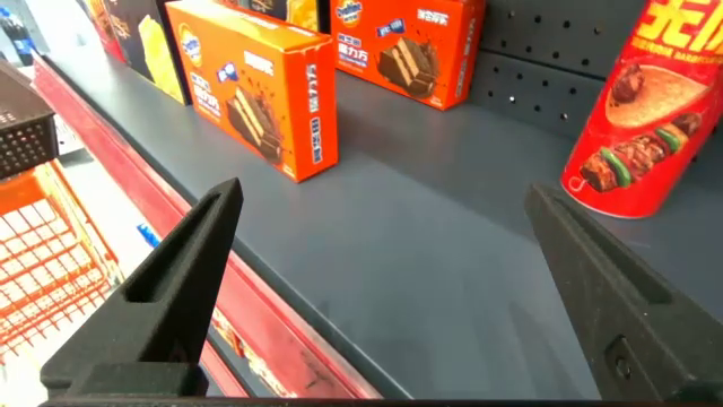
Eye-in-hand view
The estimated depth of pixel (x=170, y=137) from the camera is 33.4 cm.
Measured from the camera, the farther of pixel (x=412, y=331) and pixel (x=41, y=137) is pixel (x=41, y=137).
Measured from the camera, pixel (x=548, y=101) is 35.7 cm away.
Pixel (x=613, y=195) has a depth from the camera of 26.7 cm.
